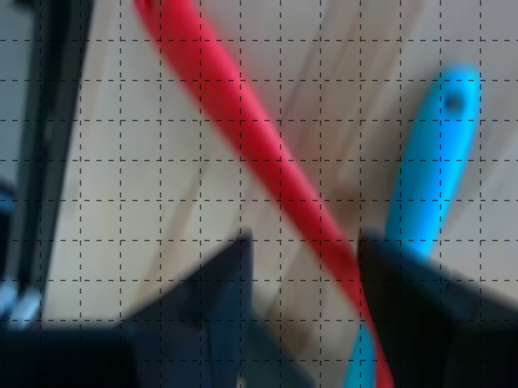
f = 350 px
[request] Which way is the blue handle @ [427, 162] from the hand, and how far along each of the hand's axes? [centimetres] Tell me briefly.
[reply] The fingertips need to go 3.4 cm to the right, 2.7 cm up and 0.6 cm forward.
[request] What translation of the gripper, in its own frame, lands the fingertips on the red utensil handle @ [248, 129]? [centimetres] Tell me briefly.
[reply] 2.0 cm to the left, 3.5 cm up and 1.3 cm forward.
